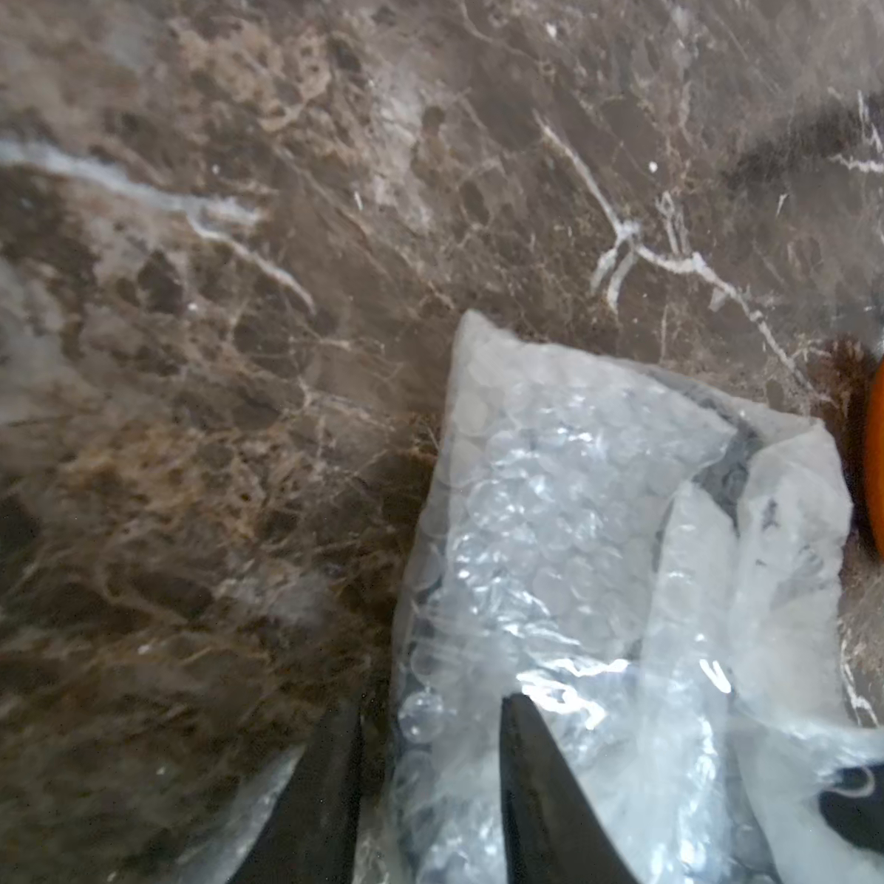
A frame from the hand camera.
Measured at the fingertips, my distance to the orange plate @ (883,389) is 11.7 inches.
